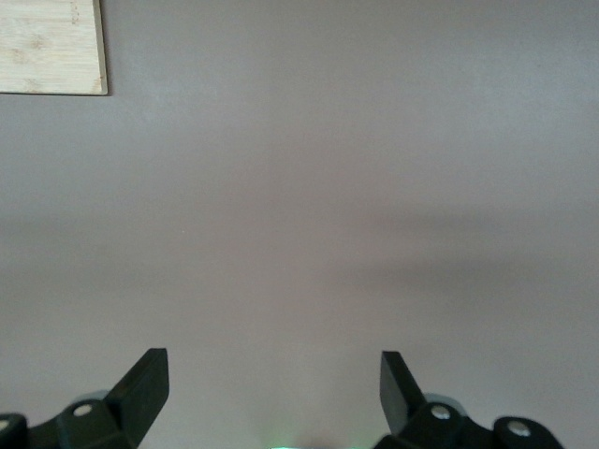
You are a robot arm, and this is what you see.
Query: When you look at this photo, can you tell me which of the two, the point at 264,409 or the point at 454,182, is positioned farther away from the camera that took it?
Result: The point at 264,409.
Query: So how far away from us is the point at 150,33 in this picture?
Result: ~50.4 cm.
Query: what depth is the point at 274,116 at
Result: ~52.9 cm.
Query: How far into the scene is the point at 454,144, counting from the camera?
Result: ~53.6 cm.
Query: Give me the range from the camera to the board located at 52,47.
Result: ~50.0 cm.
